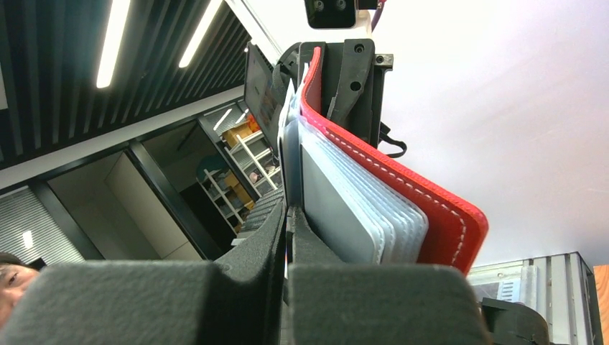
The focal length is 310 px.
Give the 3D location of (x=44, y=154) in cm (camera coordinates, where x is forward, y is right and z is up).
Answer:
(318.8, -268.0, 16.4)

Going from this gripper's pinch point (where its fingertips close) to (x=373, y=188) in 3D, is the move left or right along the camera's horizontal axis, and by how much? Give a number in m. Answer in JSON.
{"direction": "right", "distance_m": 0.031}

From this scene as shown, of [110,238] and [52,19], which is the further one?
[110,238]

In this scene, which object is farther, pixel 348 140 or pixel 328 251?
pixel 348 140

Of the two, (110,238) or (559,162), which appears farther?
(110,238)

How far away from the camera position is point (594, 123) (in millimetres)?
469

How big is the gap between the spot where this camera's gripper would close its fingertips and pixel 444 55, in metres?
0.53

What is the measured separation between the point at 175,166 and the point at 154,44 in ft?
6.32

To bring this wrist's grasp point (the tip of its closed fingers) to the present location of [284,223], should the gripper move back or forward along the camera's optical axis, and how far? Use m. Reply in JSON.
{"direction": "back", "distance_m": 0.034}

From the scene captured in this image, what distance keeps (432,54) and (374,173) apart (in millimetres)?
532

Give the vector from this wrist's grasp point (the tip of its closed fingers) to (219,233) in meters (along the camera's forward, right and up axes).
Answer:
(4.229, -1.161, -0.868)

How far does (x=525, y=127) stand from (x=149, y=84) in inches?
143.17

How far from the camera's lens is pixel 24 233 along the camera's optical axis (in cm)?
294.8

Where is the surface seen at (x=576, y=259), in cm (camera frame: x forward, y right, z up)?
(55.2, 49.6, -16.0)

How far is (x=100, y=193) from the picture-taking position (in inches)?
160.68

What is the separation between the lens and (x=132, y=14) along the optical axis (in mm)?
2412

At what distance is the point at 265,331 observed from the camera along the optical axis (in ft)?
0.21

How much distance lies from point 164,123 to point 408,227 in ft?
14.55

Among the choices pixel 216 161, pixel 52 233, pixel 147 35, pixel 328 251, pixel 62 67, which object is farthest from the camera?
pixel 216 161

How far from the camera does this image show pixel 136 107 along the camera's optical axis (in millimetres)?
3623

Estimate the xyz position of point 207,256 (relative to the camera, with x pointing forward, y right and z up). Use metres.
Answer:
(3.842, -1.178, -1.067)

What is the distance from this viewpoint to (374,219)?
9.2 cm

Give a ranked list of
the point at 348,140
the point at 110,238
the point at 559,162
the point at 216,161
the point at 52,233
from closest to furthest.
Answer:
the point at 348,140, the point at 559,162, the point at 52,233, the point at 110,238, the point at 216,161

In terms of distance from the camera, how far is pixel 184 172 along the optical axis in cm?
443.5

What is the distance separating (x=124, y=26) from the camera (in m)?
2.40

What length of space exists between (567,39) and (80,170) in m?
4.34

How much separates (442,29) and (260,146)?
4047mm
